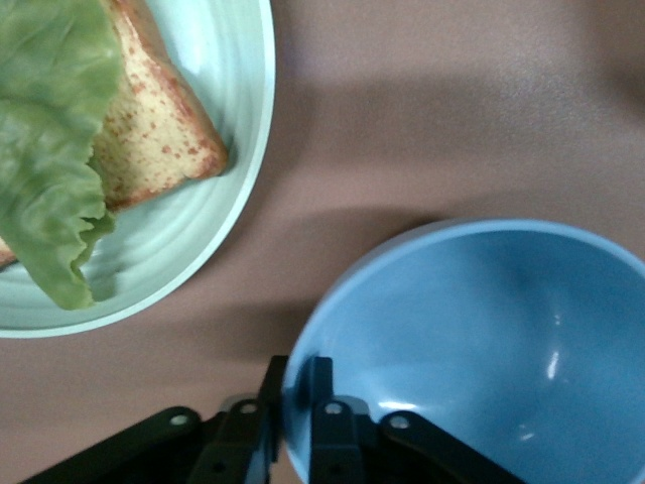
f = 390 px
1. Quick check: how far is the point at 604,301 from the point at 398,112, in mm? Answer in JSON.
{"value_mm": 101}
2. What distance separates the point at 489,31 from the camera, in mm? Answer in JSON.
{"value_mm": 146}
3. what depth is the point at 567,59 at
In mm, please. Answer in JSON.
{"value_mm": 149}
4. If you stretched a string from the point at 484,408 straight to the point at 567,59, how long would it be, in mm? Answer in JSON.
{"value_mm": 147}
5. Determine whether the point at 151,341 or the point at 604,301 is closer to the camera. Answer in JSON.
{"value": "point at 604,301"}
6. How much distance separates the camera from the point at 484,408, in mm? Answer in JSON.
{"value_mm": 171}
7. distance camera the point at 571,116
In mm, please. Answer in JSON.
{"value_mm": 156}
